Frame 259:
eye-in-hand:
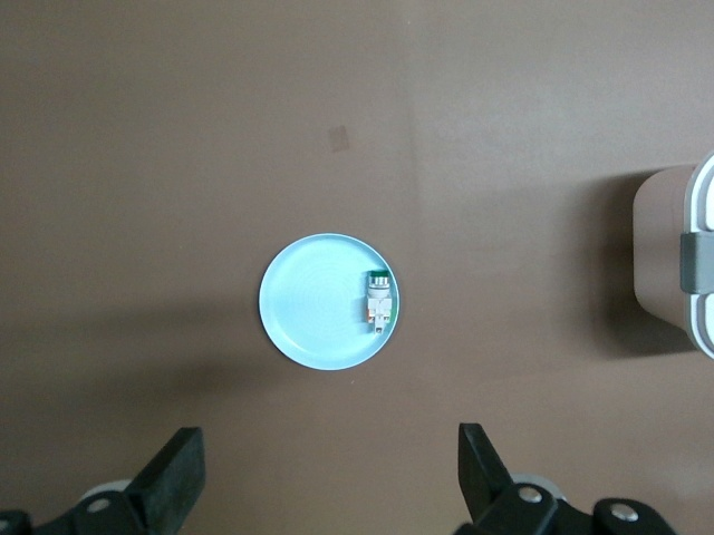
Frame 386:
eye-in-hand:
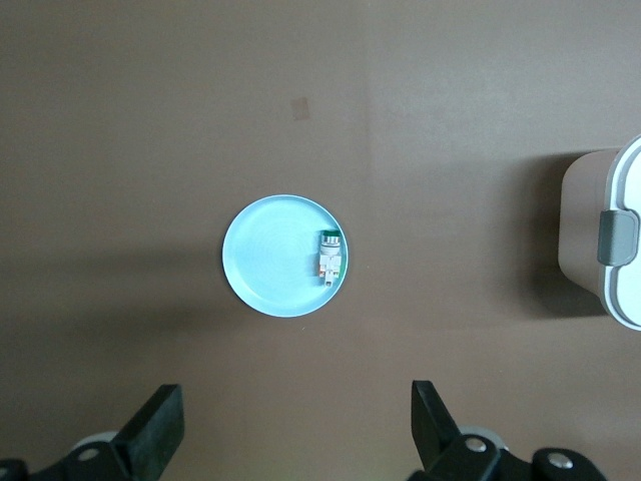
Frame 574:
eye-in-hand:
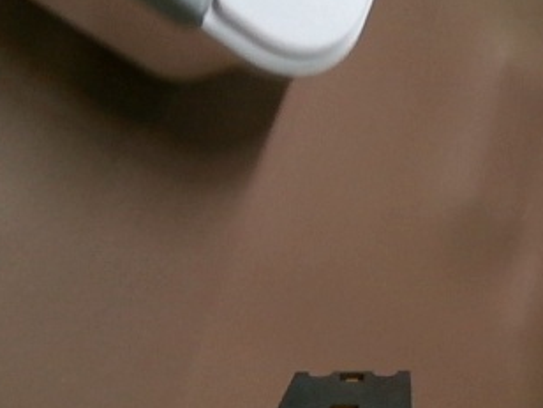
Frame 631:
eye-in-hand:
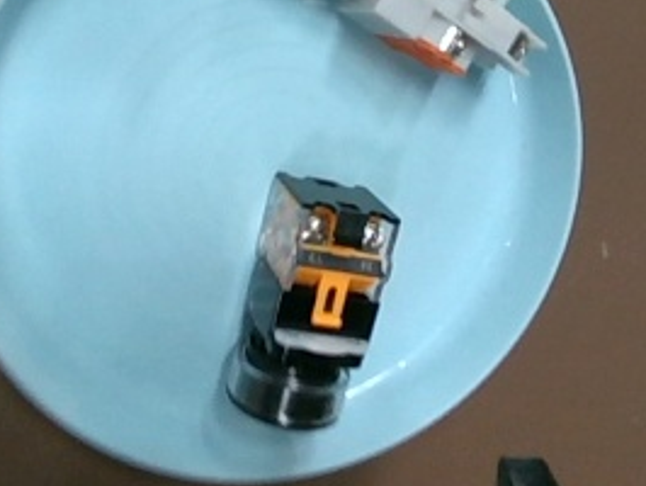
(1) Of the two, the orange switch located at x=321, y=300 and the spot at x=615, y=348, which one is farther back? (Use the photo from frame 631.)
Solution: The spot at x=615, y=348
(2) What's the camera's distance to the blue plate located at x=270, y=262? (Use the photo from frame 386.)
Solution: Approx. 58.7 cm
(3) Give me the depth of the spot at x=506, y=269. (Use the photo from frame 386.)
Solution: Approx. 59.8 cm
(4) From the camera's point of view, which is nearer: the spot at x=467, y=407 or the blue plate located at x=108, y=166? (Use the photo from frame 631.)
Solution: The blue plate located at x=108, y=166
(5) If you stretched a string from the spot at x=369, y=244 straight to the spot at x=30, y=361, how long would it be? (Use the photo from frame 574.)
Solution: Approx. 27.4 cm
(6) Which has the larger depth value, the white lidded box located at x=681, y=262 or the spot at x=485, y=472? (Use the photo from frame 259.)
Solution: The white lidded box located at x=681, y=262
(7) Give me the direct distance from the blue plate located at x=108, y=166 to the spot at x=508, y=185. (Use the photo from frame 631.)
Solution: Approx. 12.5 cm
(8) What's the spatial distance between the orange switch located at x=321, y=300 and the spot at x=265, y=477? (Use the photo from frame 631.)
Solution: Approx. 6.9 cm
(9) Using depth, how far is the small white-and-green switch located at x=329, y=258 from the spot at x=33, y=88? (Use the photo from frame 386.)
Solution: Approx. 47.6 cm
